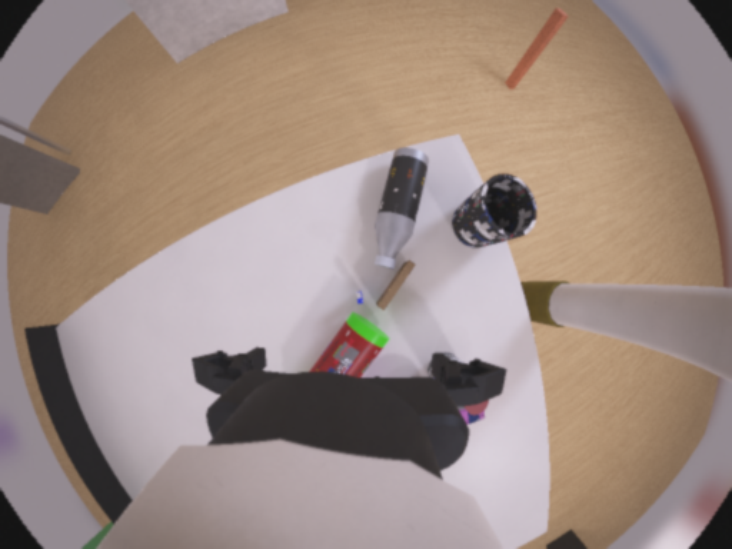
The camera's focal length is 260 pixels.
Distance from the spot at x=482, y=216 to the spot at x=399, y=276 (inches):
5
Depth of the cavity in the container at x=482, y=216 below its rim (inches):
5
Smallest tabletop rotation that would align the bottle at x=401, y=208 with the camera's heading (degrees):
11
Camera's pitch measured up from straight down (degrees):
2
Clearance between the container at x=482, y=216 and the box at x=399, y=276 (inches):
4
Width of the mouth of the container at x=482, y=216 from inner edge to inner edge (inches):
3
